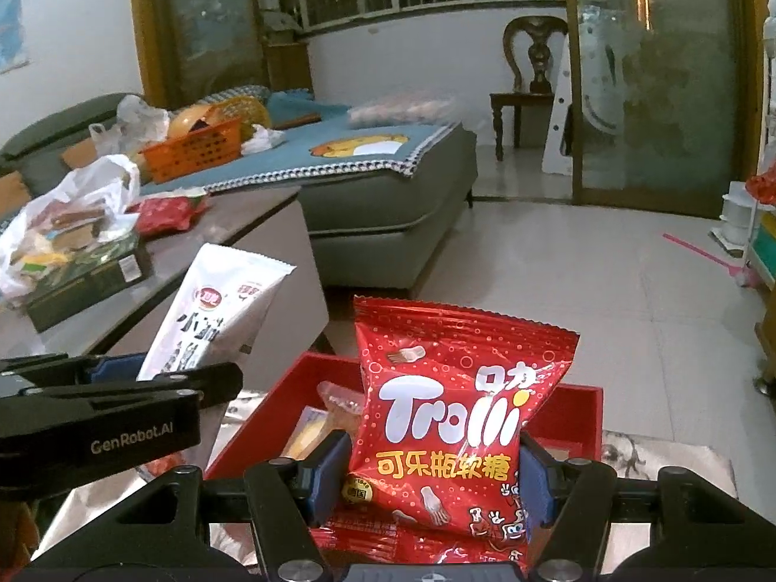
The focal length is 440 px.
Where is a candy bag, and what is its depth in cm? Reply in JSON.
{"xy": [451, 378], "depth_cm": 13.5}
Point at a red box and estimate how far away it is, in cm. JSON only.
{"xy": [566, 423], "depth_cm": 36.7}
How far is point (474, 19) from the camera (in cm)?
230.9
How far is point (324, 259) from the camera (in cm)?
92.7
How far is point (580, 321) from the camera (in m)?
1.007
